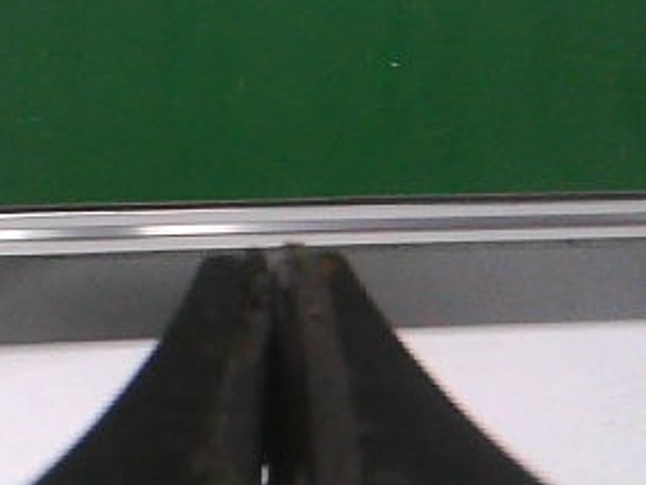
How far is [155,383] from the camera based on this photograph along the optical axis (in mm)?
91

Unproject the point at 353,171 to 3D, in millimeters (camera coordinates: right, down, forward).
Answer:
(11, -24, 387)

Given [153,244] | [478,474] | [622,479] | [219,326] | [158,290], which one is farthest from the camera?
[158,290]

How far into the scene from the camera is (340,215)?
1.244 ft

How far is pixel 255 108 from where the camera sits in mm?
404

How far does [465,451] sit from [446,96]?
1.134 ft

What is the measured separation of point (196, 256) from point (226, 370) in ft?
1.16

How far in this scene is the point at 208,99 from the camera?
1.322 ft

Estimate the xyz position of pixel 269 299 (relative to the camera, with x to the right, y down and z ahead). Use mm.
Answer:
(-5, 6, 112)

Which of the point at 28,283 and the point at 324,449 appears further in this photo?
the point at 28,283

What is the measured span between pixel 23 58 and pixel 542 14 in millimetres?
213

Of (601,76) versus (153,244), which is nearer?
(153,244)

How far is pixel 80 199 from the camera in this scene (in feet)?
1.19

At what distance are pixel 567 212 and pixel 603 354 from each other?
0.07 metres

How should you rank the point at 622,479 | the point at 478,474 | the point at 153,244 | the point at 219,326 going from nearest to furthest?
the point at 478,474 → the point at 219,326 → the point at 153,244 → the point at 622,479

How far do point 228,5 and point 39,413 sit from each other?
0.561 ft

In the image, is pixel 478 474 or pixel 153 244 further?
pixel 153 244

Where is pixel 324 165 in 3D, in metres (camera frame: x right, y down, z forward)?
(0.000, -0.027, 0.388)

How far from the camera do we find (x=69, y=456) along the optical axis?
0.08 metres

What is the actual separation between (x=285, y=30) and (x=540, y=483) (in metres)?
0.37

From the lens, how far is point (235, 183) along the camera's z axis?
1.238 ft

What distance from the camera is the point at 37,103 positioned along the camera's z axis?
0.39 meters

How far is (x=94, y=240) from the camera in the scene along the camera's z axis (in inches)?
14.53
